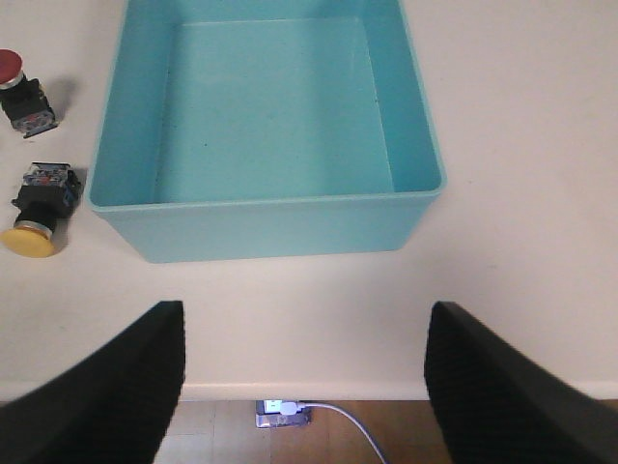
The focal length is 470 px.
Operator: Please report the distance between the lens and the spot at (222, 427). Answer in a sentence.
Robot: The depth of the spot at (222, 427) is 106.5 cm.
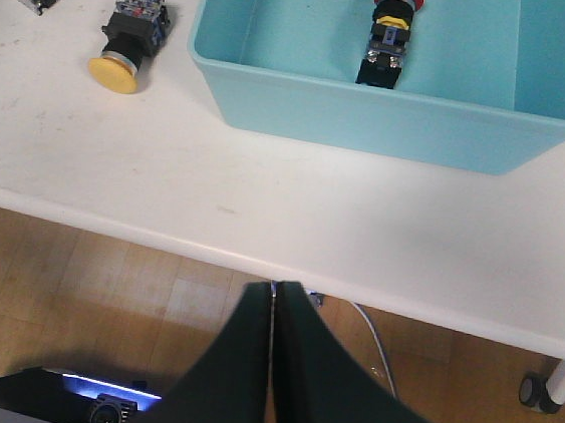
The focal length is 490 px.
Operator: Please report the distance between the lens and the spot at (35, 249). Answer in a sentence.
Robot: The depth of the spot at (35, 249) is 112.5 cm.
